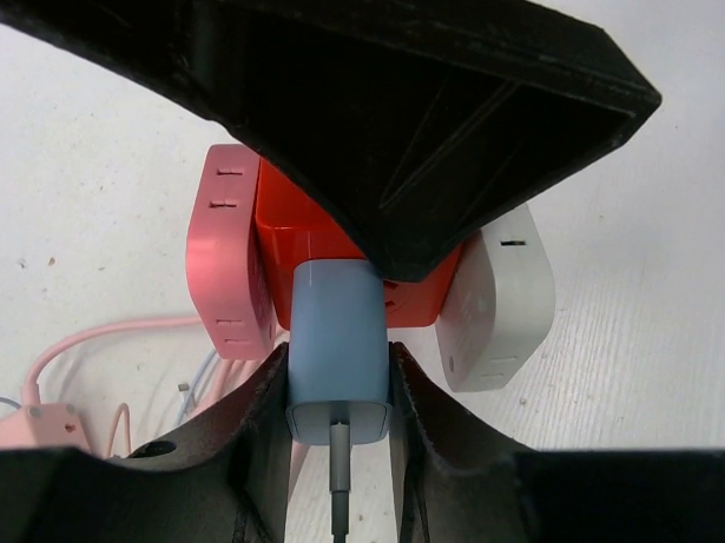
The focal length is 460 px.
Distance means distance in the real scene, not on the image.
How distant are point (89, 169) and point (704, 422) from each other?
19.27 inches

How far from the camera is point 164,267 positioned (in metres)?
0.35

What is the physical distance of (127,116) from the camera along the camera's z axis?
406 millimetres

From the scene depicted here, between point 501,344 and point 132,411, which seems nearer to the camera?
point 501,344

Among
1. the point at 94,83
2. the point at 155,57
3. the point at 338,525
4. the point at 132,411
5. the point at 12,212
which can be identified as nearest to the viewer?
the point at 155,57

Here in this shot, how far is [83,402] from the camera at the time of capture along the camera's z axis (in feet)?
1.09

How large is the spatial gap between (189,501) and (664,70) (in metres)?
0.41

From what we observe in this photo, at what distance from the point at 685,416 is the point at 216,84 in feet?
1.03

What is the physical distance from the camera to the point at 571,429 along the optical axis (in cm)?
27.5

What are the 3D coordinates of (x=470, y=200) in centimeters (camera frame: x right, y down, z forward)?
(2.4, -1.6, 10.1)

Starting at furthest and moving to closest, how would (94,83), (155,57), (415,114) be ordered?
(94,83), (415,114), (155,57)

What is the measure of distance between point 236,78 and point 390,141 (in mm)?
31

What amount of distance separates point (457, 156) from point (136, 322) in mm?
321

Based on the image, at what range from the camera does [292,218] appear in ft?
0.40

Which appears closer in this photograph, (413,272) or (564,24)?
(564,24)

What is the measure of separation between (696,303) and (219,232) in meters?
0.30

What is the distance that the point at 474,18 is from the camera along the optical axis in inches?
2.37

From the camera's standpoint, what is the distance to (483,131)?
84 millimetres

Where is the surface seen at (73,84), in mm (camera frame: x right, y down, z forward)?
(-269, -174, 429)

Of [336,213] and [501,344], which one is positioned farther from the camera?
[501,344]

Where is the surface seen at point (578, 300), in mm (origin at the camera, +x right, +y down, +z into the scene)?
(141, 19, 296)

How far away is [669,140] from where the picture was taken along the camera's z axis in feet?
1.04

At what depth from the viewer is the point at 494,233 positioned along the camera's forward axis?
12.5cm
